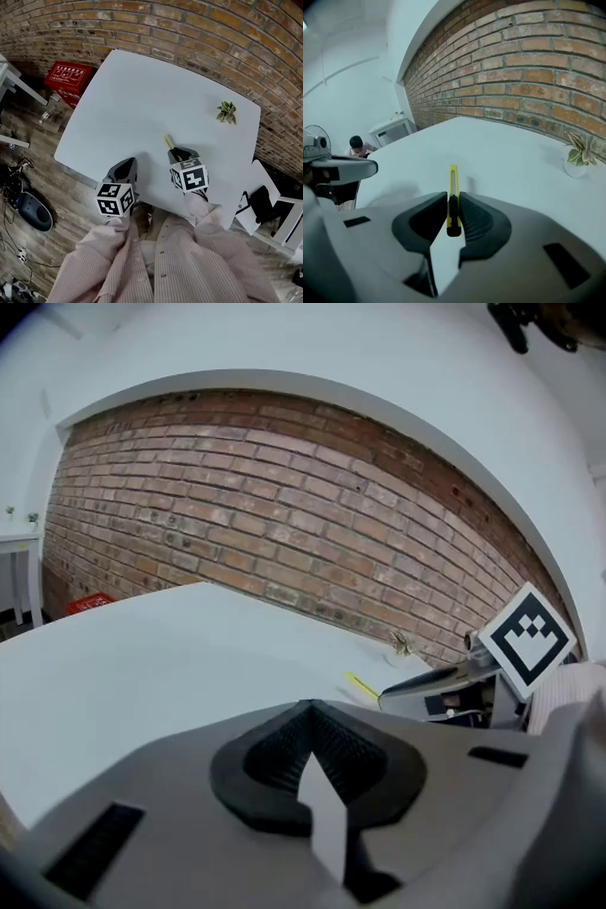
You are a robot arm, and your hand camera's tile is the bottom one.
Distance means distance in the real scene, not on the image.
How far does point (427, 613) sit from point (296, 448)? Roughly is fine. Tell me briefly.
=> Close to 71 centimeters.
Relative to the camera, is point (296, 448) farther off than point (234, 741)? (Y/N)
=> Y
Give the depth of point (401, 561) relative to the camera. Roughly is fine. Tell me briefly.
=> About 53 centimeters from the camera.
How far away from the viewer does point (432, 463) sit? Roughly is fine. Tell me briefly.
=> 44 centimeters.
